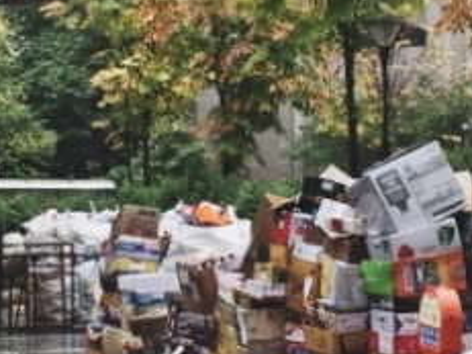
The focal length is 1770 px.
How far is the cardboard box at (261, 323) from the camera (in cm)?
1258.6
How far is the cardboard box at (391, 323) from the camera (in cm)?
1116.4
